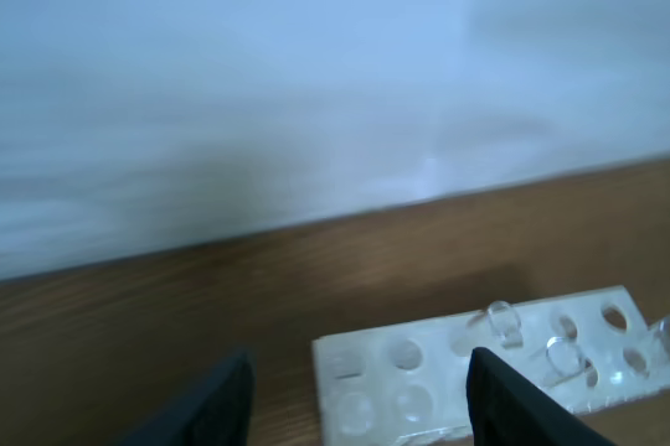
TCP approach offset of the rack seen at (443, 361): 83 mm
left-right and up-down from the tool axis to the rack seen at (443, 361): right 38 mm; down 79 mm
